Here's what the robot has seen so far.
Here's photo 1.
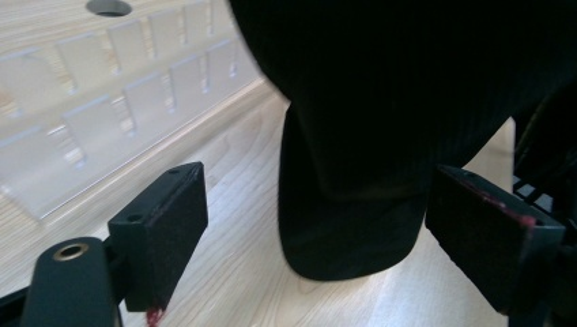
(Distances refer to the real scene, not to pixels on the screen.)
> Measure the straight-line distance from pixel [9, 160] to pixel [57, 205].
They're about 5.3cm apart.
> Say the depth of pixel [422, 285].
It's roughly 22.2cm from the lens.
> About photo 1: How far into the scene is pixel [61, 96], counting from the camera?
Depth: 20.8cm.
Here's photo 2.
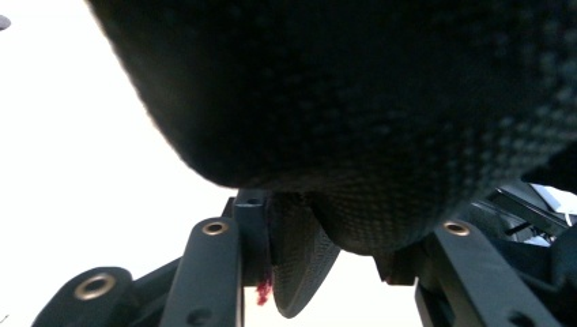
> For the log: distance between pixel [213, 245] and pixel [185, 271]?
Around 0.9cm, point to point.
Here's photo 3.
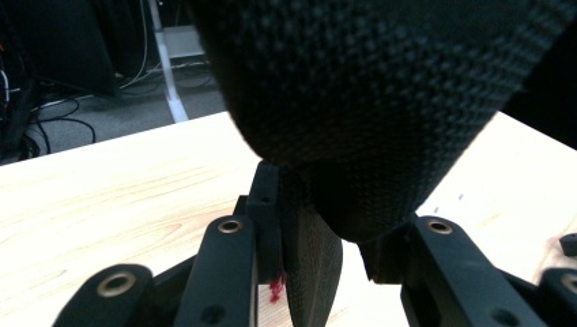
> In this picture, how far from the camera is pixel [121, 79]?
Depth: 168.6cm.
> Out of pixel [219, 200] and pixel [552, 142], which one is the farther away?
It would be pixel [552, 142].
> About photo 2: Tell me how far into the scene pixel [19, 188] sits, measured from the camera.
Around 21.7cm.
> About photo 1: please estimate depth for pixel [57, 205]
19.2cm, roughly.
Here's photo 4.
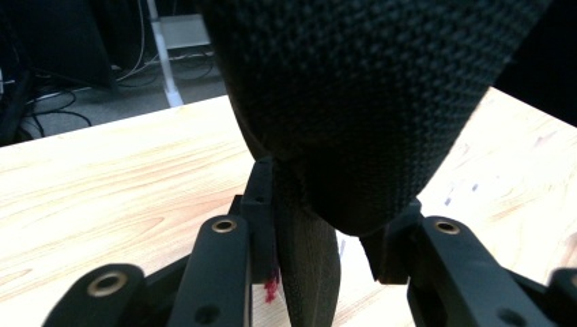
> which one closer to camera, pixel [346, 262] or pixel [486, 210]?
It's pixel [346, 262].
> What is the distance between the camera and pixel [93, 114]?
Maybe 145.4cm.
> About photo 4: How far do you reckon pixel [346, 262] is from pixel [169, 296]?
Roughly 19.9cm.
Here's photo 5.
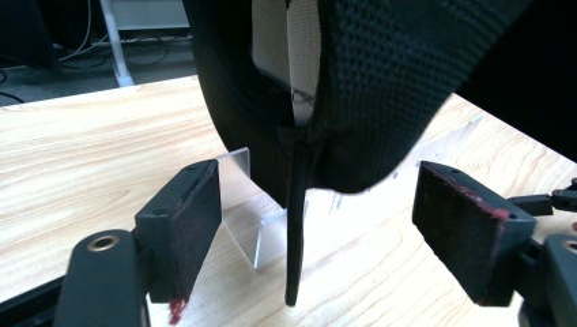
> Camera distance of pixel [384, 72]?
Roughly 6.1cm.
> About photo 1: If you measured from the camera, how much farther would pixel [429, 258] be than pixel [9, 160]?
I'd say 8.9cm.
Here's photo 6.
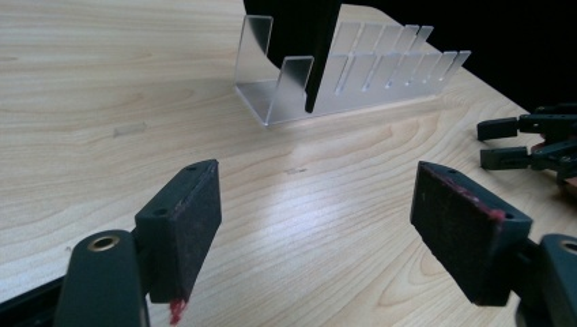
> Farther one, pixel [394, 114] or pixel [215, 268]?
Pixel [394, 114].
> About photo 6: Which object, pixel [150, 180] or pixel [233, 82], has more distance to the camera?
Pixel [233, 82] is the more distant one.
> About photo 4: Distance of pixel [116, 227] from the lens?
Looks like 25.3cm.
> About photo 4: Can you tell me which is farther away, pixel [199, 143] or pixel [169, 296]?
Pixel [199, 143], I'd say.
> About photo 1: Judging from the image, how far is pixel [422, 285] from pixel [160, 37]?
Roughly 29.6cm.
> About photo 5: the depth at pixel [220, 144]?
Somewhere near 32.6cm.
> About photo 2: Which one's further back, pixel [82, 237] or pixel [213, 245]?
Pixel [82, 237] is the more distant one.
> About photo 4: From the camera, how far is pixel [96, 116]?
Somewhere near 144.9cm.
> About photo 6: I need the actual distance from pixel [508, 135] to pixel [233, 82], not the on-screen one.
roughly 32.3cm
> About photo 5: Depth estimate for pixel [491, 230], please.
Around 6.6cm.
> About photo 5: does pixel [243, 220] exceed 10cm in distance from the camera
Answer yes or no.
yes
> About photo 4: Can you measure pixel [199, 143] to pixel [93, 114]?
~143.7cm
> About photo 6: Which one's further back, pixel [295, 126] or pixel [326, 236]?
Pixel [295, 126] is further away.
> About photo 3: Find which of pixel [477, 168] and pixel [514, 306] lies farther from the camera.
Pixel [477, 168] is further away.
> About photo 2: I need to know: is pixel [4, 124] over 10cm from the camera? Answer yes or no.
yes
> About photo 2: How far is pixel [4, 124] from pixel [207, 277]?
Best guess: 30.3cm.
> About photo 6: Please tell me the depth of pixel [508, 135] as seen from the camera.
34.5cm or so.
